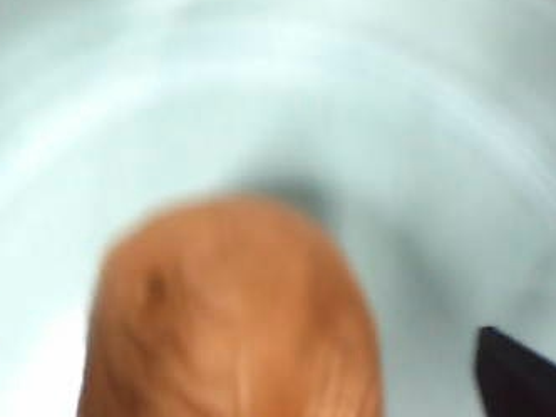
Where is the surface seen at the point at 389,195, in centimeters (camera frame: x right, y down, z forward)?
(2.3, -0.3, 15.6)

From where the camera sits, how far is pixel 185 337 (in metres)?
0.117

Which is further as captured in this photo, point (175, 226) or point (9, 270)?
point (9, 270)

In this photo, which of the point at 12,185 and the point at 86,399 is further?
the point at 12,185

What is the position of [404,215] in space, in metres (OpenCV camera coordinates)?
(0.026, 0.001, 0.156)

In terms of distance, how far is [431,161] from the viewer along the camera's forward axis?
0.155 metres

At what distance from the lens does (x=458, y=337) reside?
15.5cm

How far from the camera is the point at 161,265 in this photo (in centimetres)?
12.4

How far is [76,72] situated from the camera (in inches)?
6.19

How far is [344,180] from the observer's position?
0.157 meters

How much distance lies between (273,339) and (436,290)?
5.0cm

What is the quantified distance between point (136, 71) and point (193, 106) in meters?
0.014

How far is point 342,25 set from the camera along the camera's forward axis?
15.1 centimetres

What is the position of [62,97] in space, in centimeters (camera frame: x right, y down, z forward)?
(-4.6, -2.4, 15.8)

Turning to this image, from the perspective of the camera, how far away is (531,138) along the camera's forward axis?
0.487 ft

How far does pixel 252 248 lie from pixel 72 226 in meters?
0.054

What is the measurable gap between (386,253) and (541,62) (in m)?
0.047

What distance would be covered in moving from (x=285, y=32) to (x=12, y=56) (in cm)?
5.7

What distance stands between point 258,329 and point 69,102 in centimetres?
7.2

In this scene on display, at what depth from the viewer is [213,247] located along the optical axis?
12.4cm

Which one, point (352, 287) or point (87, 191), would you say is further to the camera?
point (87, 191)
